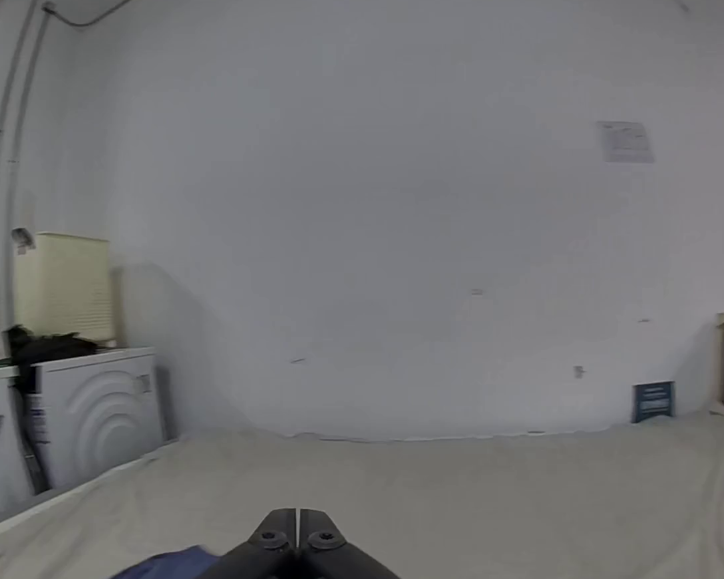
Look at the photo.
From the lens, the point at (377, 235) is about 1.32 m away.
The estimated depth of the point at (200, 130) from the camera is 1.51 m.
The distance from the camera to the point at (357, 248) is 1.33 m.
Straight-line distance, the point at (200, 130) to the point at (585, 271): 1.62 m.
From the viewpoint of this photo, the point at (412, 90) is 1.32 m away.
The point at (380, 361) sits 1.28 m from the camera.
Out of the point at (333, 109) and the point at (585, 271), the one further from the camera is the point at (333, 109).
